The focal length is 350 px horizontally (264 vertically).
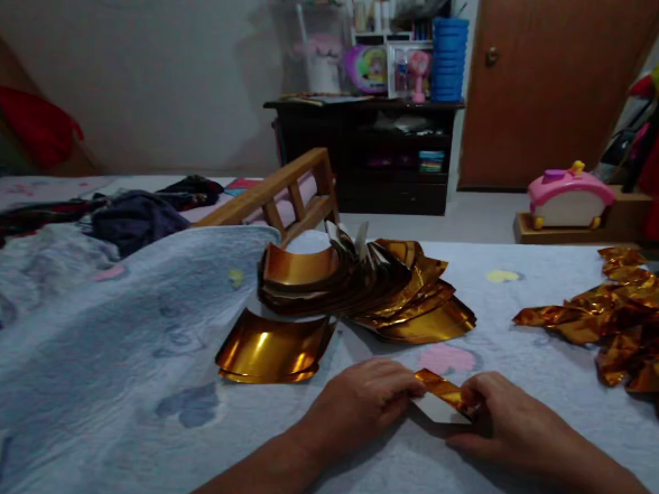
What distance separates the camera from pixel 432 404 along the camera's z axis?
0.292 meters

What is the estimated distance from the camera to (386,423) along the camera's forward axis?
0.276 meters

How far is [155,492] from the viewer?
28.7cm

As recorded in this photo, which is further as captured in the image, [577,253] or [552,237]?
[552,237]

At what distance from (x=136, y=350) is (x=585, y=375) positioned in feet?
1.797

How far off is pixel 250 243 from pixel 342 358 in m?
0.405

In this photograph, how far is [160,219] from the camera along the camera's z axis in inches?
26.83

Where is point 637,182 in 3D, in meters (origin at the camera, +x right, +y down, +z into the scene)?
(0.966, -0.284, 0.995)

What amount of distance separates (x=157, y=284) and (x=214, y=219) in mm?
218

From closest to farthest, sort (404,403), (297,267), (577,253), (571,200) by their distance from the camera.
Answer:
1. (404,403)
2. (297,267)
3. (577,253)
4. (571,200)

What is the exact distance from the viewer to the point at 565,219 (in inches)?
41.61

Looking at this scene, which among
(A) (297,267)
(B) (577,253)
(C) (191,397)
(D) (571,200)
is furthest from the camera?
(D) (571,200)

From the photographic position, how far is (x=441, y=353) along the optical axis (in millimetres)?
379

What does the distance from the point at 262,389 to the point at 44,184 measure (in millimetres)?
1549

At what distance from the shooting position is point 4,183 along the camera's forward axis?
1.608 meters

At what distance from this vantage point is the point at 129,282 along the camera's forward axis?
0.481 metres

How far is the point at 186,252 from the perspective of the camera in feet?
1.892

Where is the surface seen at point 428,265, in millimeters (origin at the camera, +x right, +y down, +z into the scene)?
(152, 36, 515)

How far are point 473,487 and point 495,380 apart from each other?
11.9 cm

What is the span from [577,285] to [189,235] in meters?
0.608

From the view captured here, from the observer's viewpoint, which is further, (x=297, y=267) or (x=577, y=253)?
(x=577, y=253)

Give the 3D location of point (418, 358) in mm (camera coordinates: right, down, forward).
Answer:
(105, 174, 378)

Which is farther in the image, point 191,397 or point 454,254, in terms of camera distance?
point 454,254
